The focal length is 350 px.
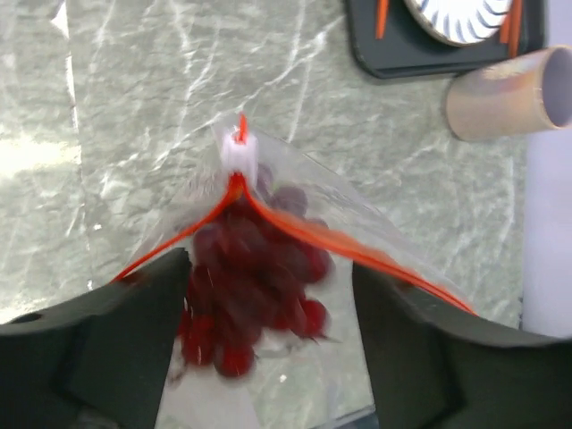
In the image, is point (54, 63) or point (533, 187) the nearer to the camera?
point (54, 63)

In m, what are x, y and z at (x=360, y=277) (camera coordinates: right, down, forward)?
(0.029, 0.023, 0.135)

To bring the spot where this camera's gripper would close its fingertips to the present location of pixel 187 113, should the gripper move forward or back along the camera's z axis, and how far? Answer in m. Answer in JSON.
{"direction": "forward", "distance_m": 0.162}

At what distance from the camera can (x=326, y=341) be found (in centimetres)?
39.9

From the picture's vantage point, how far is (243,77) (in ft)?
1.08

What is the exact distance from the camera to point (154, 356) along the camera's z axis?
11.0 centimetres

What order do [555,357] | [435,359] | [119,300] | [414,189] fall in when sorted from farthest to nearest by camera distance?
[414,189] > [119,300] > [435,359] > [555,357]

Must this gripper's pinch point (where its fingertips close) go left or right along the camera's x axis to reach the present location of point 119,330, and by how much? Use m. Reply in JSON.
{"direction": "left", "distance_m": 0.036}

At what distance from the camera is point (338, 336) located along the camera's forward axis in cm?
40.5

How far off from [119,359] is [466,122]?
46.2 cm

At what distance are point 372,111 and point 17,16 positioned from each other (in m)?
0.33

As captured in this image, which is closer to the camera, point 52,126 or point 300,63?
point 52,126

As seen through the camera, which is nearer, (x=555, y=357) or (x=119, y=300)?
(x=555, y=357)

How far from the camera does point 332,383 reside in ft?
1.34

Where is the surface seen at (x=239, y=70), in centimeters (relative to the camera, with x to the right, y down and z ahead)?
(-4.3, -13.8, 32.8)

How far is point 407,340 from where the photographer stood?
0.08 m

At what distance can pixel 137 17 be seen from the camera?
28.7 cm

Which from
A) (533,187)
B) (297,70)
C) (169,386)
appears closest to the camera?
(169,386)

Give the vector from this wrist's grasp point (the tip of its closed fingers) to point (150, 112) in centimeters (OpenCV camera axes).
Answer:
(-10.9, -10.7, 14.9)

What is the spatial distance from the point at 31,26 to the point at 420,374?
334mm

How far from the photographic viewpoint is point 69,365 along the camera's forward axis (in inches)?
2.65

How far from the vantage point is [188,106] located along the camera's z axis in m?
0.31

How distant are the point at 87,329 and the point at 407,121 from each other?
421mm

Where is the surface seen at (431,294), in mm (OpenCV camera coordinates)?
(41, 22, 96)

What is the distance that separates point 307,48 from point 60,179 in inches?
10.20

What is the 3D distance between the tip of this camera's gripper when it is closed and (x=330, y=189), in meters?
0.24
